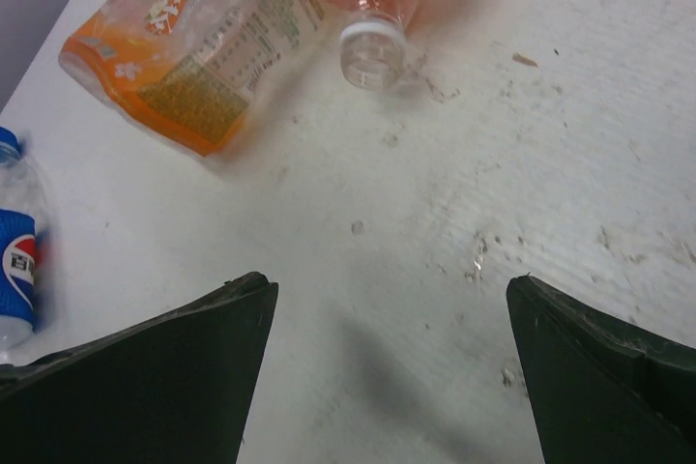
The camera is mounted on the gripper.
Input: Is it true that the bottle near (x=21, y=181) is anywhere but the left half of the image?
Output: no
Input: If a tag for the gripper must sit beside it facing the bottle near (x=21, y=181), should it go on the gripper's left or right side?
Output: left
